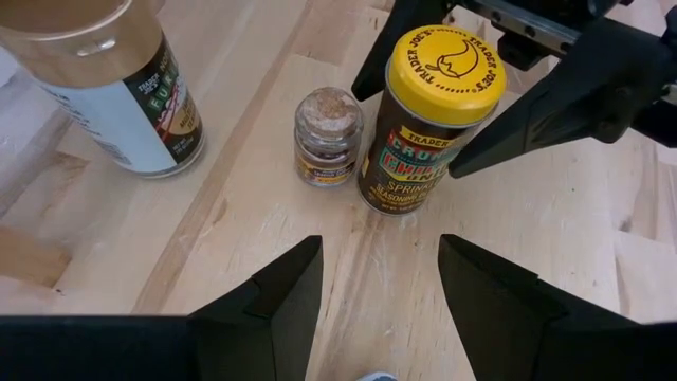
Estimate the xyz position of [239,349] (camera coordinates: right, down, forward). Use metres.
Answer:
(-0.012, 0.019, 0.041)

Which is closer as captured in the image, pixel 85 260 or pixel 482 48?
pixel 482 48

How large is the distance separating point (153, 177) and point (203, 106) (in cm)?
6.8

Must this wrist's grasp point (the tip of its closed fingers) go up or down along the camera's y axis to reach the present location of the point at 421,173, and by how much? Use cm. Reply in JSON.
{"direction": "up", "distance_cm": 3.0}

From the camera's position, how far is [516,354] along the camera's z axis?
0.063m

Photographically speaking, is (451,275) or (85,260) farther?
(85,260)

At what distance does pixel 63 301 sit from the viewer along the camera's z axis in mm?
186

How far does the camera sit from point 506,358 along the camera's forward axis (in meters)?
0.066

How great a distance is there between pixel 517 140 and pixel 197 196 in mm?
186

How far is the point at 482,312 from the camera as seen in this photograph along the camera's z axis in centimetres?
7.4

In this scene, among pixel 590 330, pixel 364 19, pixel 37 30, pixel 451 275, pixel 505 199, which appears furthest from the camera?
pixel 364 19

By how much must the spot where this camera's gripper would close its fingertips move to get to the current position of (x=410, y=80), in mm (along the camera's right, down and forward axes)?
(18, -64, 26)

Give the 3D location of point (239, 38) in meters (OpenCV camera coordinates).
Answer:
(-0.085, -0.131, 0.285)

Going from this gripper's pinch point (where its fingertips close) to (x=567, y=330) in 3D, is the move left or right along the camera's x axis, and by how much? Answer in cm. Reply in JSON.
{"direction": "right", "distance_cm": 2.5}

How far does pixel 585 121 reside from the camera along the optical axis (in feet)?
0.515

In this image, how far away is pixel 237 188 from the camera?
0.225 m

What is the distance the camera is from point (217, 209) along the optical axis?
8.59 inches

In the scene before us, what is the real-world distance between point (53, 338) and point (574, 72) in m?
0.171

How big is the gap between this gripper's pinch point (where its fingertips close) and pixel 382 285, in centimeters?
10.6

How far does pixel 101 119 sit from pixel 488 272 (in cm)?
17.9

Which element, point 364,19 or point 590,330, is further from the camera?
point 364,19

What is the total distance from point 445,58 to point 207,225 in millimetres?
164

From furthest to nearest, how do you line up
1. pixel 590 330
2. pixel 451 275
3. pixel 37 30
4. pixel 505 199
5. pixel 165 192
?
pixel 505 199, pixel 165 192, pixel 37 30, pixel 451 275, pixel 590 330

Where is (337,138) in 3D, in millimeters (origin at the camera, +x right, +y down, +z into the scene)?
(-2, -31, 189)

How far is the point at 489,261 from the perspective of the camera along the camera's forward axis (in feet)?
0.275

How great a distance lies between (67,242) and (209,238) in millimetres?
82

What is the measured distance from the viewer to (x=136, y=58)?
0.482 feet
